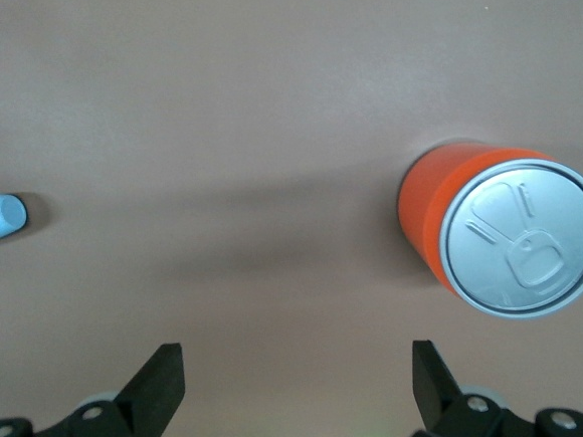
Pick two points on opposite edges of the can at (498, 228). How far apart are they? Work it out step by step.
Physical span ~ 16.1 cm
Edge pixels: (459, 295), (543, 153)
Span in pixels = sqrt((543 - 459)**2 + (295 - 153)**2) = 165 px
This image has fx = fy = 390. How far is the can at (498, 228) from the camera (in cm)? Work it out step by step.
Depth = focal length * physical span / span in pixels = 390 * 16.1 / 165 = 38.1 cm
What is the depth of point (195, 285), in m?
0.617
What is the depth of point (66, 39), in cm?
55.1
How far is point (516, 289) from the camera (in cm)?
39.3
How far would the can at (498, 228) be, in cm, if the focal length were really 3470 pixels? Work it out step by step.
Depth = focal length * physical span / span in pixels = 3470 * 16.1 / 165 = 338.6 cm
